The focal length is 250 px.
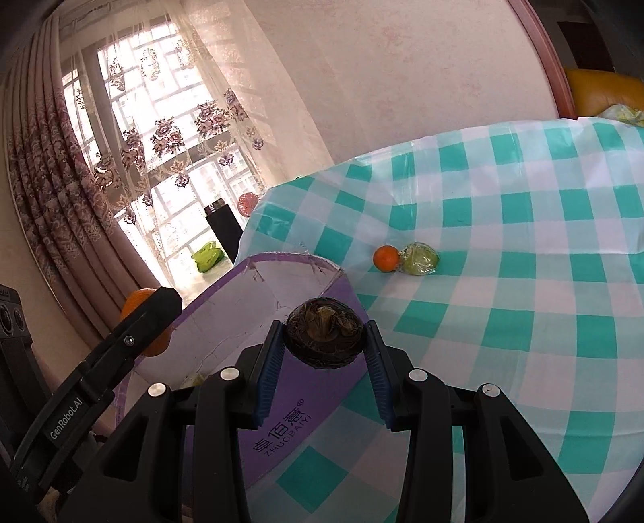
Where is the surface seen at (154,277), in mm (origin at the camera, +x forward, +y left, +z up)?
(708, 580, -35)

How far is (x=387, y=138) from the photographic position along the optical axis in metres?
0.90

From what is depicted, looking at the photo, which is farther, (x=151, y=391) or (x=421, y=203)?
(x=421, y=203)

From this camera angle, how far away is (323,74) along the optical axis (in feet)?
2.59

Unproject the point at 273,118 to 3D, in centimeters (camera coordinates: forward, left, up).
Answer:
(92.1, 21.6, 64.3)

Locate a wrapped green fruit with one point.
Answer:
[420, 258]

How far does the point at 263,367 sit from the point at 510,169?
0.47m

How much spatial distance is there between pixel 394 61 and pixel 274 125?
0.57 metres

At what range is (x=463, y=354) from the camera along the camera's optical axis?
0.720ft

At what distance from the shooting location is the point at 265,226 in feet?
1.47

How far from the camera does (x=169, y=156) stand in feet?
2.84

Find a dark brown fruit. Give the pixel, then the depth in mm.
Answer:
(325, 337), 109 mm

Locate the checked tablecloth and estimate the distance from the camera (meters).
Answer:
[523,321], 0.204 meters

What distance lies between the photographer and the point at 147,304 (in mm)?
105

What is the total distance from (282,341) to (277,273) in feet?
0.93

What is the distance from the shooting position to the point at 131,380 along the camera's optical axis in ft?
0.90

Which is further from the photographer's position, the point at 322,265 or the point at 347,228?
the point at 347,228

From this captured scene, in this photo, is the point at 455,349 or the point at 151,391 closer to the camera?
the point at 151,391

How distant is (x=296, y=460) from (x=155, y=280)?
761mm

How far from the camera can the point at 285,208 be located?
0.45 m
